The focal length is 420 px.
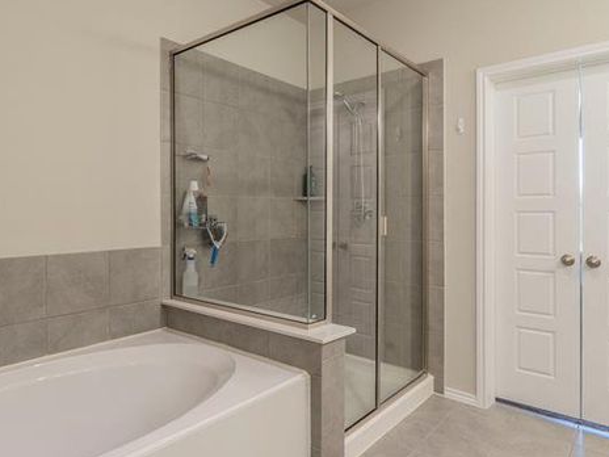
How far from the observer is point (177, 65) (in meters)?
2.30

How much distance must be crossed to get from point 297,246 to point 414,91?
4.16 ft

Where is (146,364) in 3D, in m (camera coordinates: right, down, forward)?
(-0.71, 0.61, 1.89)

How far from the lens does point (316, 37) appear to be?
193cm

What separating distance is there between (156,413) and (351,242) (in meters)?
1.21

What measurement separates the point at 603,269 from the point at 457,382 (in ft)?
3.36

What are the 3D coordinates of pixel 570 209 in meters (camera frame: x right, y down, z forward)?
(1.43, -0.11, 2.32)

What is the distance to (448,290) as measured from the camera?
8.60ft

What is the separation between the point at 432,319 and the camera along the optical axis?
8.80 ft

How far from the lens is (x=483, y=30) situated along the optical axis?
246 cm

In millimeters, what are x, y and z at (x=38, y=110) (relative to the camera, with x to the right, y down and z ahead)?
(-1141, -505, 1775)

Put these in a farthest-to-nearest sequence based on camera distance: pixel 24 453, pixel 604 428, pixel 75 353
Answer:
pixel 604 428
pixel 75 353
pixel 24 453

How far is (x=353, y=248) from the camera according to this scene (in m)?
2.21

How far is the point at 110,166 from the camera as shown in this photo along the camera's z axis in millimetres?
2040

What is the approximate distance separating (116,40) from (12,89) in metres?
0.56

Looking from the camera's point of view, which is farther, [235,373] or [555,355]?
[555,355]

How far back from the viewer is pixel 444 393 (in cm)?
264

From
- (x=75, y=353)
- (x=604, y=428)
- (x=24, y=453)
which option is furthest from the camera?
(x=604, y=428)

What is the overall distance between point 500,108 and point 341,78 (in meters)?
1.08

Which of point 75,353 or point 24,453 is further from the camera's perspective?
point 75,353

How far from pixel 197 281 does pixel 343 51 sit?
1414 mm

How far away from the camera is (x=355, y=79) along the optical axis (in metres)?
2.17

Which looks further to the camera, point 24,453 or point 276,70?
point 276,70
